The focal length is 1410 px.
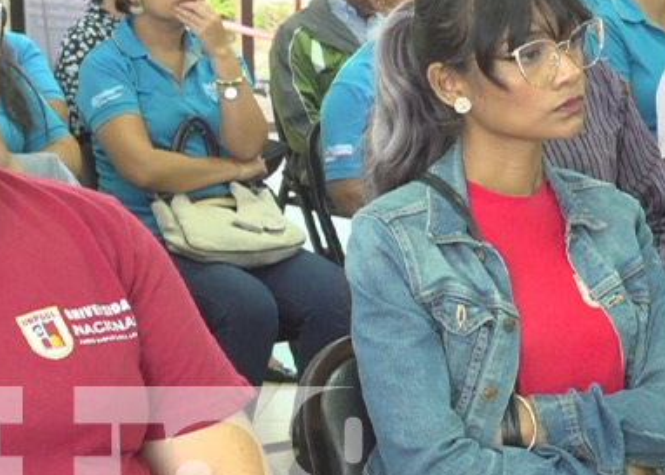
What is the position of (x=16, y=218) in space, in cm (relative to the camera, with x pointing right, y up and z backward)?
(-34, 2, -155)

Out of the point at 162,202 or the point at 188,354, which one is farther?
the point at 162,202

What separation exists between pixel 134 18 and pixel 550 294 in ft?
7.30

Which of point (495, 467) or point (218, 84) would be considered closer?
point (495, 467)

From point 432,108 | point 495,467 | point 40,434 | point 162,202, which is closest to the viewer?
point 40,434

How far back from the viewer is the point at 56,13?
666 cm

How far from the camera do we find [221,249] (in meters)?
3.46

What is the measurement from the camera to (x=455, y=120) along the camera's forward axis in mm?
2059

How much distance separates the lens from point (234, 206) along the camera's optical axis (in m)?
3.66

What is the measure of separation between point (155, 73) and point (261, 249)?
0.63 meters

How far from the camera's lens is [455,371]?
70.8 inches

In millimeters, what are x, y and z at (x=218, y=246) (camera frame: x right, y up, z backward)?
(-278, -21, -3460)

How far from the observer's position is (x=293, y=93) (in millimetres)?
4891

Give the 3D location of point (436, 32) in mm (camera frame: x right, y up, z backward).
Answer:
(148, 292, -2034)

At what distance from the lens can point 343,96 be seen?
146 inches

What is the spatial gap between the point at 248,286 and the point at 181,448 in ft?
5.98

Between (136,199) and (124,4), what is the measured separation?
1.97ft

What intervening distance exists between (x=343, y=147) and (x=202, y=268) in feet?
1.84

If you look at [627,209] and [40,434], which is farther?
[627,209]

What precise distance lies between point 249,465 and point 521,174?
24.7 inches

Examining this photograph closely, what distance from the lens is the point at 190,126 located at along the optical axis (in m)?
3.72

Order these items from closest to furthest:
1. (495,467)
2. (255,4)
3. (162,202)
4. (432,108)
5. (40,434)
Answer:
(40,434), (495,467), (432,108), (162,202), (255,4)

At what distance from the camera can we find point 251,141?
3.74 meters
